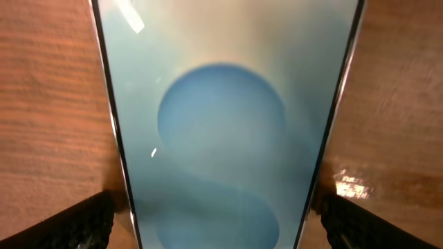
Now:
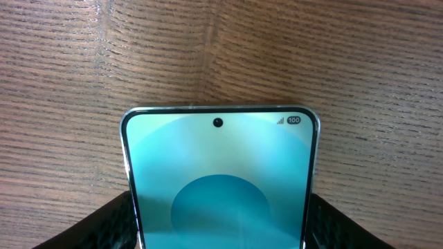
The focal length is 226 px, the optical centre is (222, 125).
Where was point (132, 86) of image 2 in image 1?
out of view
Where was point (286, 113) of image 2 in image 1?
out of view
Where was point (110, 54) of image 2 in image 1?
out of view
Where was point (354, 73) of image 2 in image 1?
out of view
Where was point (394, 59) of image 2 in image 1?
out of view
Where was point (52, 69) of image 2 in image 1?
out of view
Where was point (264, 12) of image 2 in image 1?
out of view
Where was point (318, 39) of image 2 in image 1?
out of view
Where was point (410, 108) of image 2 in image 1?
out of view
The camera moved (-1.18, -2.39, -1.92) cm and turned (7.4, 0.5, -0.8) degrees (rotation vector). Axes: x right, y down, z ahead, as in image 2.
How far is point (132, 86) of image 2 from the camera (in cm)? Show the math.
Match in image 1: out of view, so can't triangulate
Estimated depth ≈ 8.4 cm
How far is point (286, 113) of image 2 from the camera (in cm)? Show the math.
Match in image 1: out of view, so can't triangulate
Estimated depth ≈ 8.0 cm
